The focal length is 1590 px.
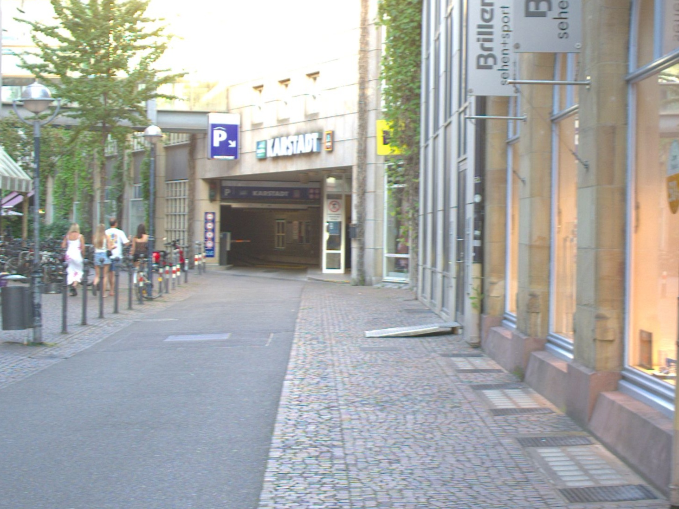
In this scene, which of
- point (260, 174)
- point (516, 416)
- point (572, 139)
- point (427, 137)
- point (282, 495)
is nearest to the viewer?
point (282, 495)

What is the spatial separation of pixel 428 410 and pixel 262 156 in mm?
39251

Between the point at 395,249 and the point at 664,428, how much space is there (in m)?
32.7

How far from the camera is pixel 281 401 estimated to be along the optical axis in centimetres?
1391

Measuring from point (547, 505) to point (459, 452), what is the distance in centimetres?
209

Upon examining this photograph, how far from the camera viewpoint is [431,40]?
3321cm

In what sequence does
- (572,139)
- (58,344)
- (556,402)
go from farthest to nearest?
(58,344), (572,139), (556,402)

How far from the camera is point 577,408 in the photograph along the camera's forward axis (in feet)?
41.2

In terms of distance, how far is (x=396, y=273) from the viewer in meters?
42.3

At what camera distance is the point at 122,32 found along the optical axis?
130 feet

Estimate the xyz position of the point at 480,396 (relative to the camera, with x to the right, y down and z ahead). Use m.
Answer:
(1.25, 1.25, 14.16)

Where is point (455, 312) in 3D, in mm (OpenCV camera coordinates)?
(1878, 922, 25700)

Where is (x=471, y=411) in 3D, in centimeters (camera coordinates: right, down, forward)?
(107, 126, 1290)

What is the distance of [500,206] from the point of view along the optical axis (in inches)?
771

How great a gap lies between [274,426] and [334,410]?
1.11 m

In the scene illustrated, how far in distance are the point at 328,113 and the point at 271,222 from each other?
2021 centimetres

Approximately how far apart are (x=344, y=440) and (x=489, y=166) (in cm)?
910

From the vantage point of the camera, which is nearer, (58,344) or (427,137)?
(58,344)

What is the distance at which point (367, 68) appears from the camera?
143 ft

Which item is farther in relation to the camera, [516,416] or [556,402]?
[556,402]

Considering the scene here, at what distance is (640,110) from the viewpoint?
11232mm

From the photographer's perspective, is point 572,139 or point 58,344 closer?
point 572,139

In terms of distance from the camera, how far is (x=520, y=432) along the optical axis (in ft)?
38.1
